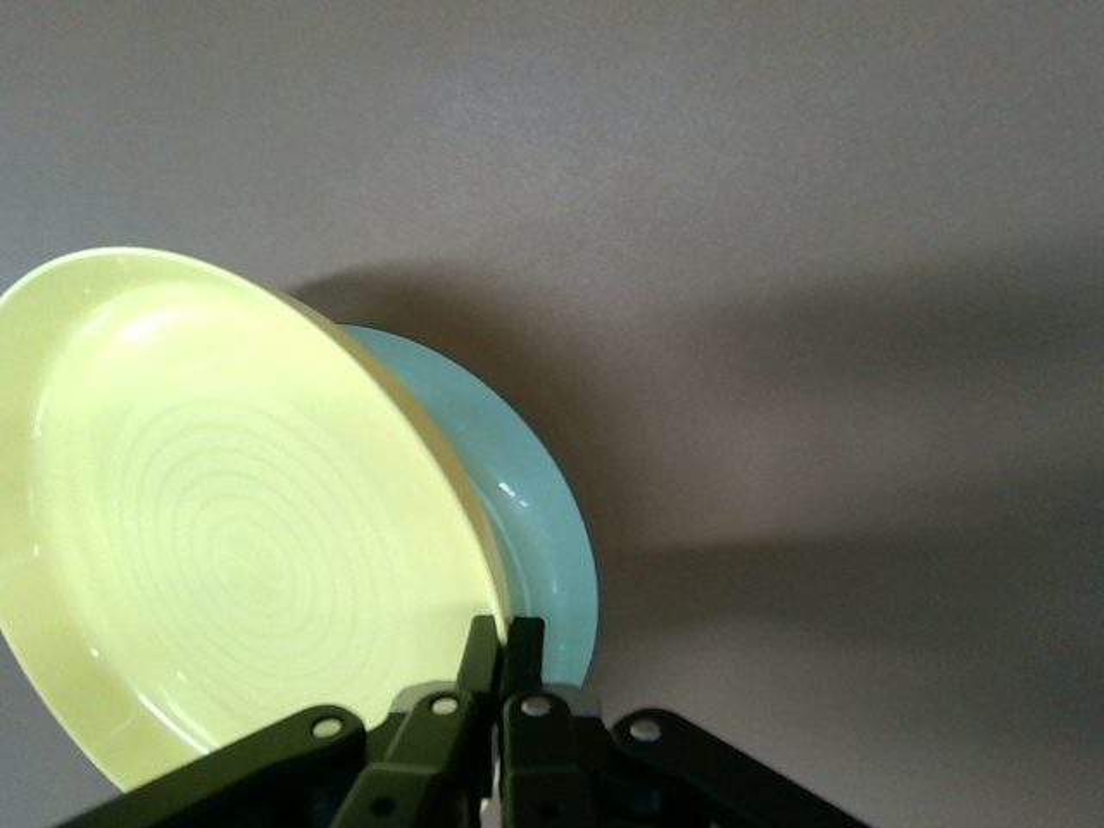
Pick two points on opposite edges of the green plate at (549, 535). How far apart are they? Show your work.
Physical size ≈ 11.3 cm
Edges: (422, 346), (594, 645)
Apparent size = √((594 − 422)² + (645 − 346)²) = 345 px
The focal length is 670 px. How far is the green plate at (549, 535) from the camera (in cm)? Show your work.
Distance from the camera = focal length × physical size ÷ apparent size = 670 × 11.3 ÷ 345 = 21.9 cm
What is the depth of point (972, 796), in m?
0.19
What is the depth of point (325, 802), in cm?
10.6
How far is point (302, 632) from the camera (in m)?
0.20
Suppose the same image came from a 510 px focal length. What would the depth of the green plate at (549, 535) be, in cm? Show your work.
Distance from the camera = focal length × physical size ÷ apparent size = 510 × 11.3 ÷ 345 = 16.7 cm
